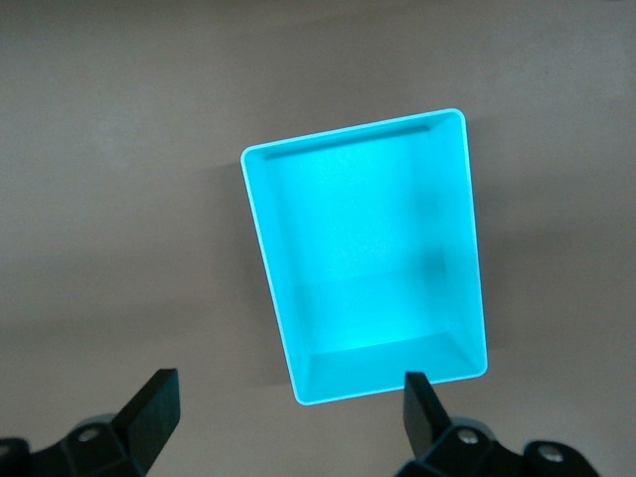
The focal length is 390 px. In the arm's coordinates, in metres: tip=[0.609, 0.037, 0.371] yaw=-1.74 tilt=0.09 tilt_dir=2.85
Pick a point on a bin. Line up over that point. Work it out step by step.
Bin: at (368, 249)
Spot straight below the gripper: (311, 237)
Gap right in the image ≈ 0.069 m
Gap up in the image ≈ -0.018 m
Image right, in the arm's axes = (cos(yaw), sin(yaw)) = (cos(-1.74), sin(-1.74)) = (-0.168, -0.986)
Image up, in the arm's axes = (-sin(yaw), cos(yaw)) = (0.986, -0.168)
Move = gap right · image right + gap up · image up = 0.069 · (-0.168, -0.986) + (-0.018) · (0.986, -0.168) = (-0.029, -0.065) m
New position = tip + move = (0.609, 0.037) + (-0.029, -0.065) = (0.580, -0.028) m
Distance to move = √((-0.029)² + (-0.065)²) = 0.071 m
Lined up before moving (within 0.02 m)? 0.071 ≥ 0.02, so no
